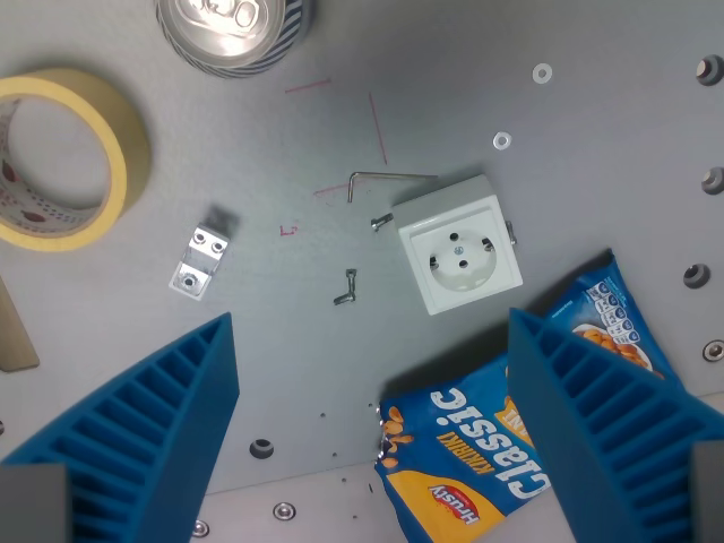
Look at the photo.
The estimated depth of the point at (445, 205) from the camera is 41.5 cm.
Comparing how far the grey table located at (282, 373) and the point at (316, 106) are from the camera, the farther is the grey table located at (282, 373).
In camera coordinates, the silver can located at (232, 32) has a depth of 34.5 cm.
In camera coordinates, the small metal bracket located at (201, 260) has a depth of 43.6 cm.
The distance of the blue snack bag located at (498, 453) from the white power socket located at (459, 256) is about 14.9 cm.
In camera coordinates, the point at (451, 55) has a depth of 41.0 cm.
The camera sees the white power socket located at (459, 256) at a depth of 42.9 cm.
